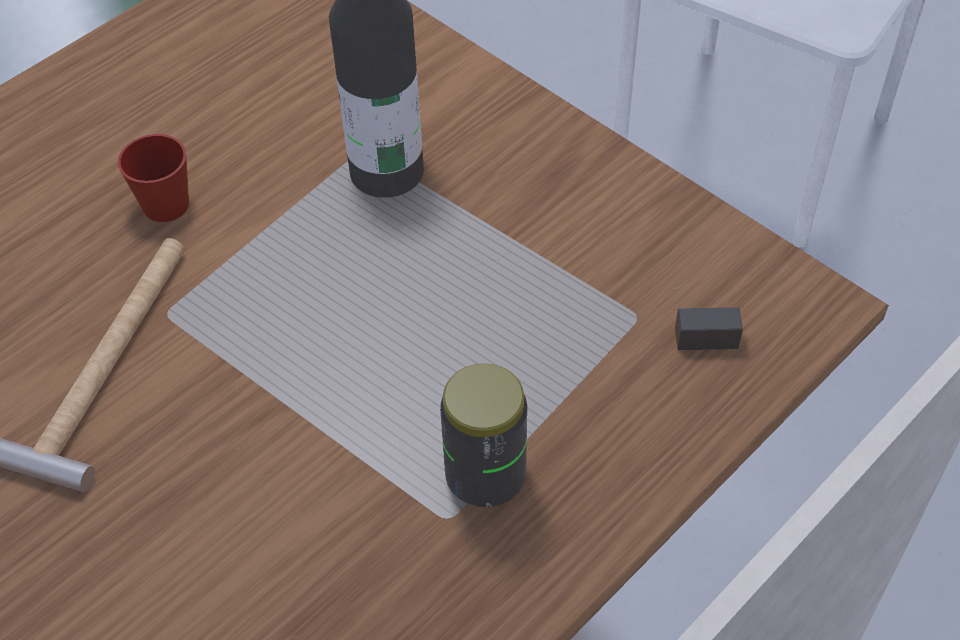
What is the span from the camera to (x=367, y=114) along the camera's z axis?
57.06 inches

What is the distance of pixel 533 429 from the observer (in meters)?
1.355

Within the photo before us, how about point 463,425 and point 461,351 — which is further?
point 461,351

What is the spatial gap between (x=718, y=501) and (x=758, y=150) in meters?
0.791

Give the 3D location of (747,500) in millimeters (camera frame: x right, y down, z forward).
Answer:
(424, 286, 2115)

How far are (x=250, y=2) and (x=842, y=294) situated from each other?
864 mm

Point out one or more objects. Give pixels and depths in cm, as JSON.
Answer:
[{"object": "jar", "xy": [484, 434], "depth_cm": 119.7}, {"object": "block", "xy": [708, 328], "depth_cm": 138.4}]

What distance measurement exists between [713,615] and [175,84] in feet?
3.235

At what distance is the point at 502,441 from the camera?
1.207m

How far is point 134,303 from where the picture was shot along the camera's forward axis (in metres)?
1.431

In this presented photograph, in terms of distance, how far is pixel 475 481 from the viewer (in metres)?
1.258

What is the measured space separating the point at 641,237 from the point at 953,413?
1.263 ft

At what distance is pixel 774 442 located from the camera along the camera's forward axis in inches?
85.81

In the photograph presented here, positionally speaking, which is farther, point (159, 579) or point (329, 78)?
point (329, 78)

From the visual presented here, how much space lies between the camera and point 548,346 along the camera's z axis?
1418 mm

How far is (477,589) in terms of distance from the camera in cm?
124.8

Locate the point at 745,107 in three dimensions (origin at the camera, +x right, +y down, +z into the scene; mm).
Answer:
(529, -423, 2657)

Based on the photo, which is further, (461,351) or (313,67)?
(313,67)
